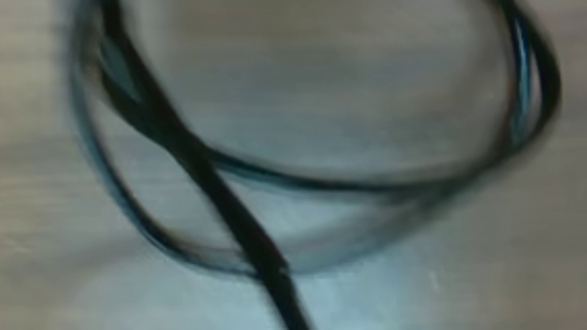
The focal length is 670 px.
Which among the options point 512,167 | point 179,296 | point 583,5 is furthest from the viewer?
point 179,296

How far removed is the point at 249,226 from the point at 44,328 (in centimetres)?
10.0

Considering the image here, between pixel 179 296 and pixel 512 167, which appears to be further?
pixel 179 296

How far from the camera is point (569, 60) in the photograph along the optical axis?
8.71 inches

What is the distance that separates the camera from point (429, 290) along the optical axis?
254mm

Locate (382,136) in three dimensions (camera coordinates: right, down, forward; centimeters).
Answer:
(2.9, -0.9, 23.0)

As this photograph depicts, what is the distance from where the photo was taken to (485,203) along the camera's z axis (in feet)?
0.79

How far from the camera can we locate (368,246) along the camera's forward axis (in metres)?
0.25

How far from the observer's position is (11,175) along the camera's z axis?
234 mm

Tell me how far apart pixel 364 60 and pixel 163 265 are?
105 mm

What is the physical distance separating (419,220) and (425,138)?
1.21 inches

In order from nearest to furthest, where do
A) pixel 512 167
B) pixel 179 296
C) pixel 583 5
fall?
pixel 583 5 < pixel 512 167 < pixel 179 296

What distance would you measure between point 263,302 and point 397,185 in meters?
0.07

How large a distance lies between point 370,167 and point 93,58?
100 millimetres

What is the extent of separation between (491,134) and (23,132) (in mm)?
159

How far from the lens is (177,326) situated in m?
0.26

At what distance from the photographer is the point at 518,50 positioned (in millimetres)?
220

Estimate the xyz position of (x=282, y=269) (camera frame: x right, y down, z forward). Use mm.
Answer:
(-5, 39, 251)

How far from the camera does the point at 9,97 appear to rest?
0.730 ft

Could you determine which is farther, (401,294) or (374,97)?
(401,294)

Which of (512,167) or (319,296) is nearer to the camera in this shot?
(512,167)

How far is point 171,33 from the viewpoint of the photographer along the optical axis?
8.48 inches

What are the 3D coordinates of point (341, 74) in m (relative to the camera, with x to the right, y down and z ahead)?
(0.014, -0.028, 0.222)
